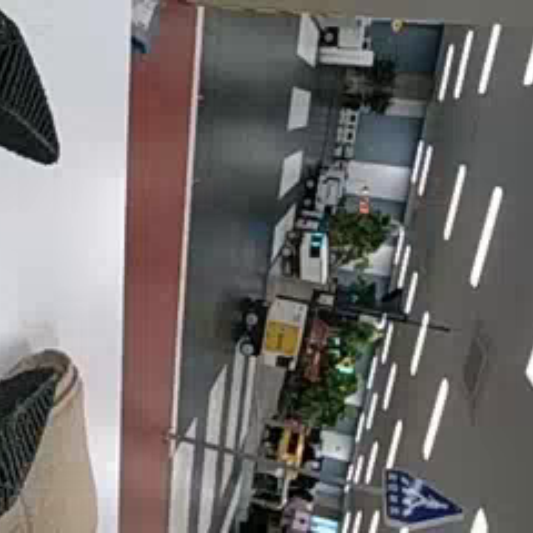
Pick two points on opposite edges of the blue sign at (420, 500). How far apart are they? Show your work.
True size ≈ 41.2 cm
Edge pixels: (385, 500), (449, 500)
Apparent size = 449 - 385 = 64 px
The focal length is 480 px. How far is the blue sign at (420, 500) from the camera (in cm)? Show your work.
Depth = focal length × true size / apparent size = 480 × 41.2 / 64 = 309.0 cm
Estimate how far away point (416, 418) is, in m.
7.966
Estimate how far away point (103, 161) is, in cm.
40.3
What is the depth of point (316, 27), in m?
7.417
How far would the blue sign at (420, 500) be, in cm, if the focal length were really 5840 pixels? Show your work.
Depth = focal length × true size / apparent size = 5840 × 41.2 / 64 = 3759.5 cm
